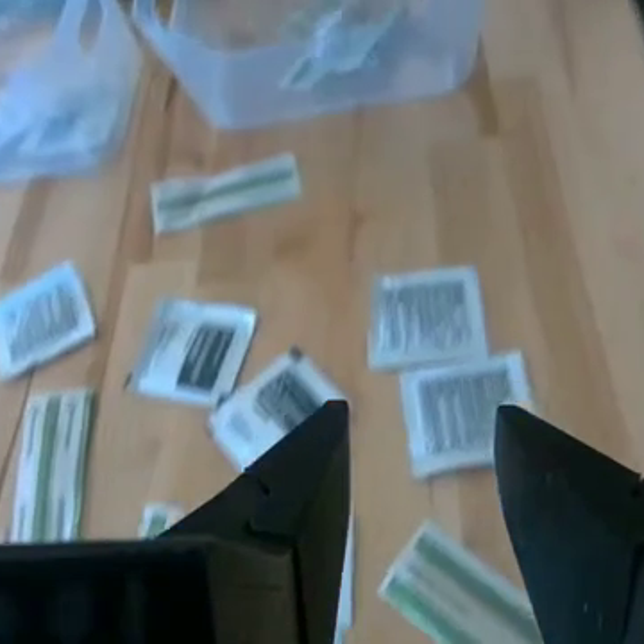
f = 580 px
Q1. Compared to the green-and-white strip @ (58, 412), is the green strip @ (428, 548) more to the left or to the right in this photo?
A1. right

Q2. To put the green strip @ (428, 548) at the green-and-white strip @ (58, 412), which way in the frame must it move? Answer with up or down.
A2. up

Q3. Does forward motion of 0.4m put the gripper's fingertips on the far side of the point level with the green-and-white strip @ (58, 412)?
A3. yes

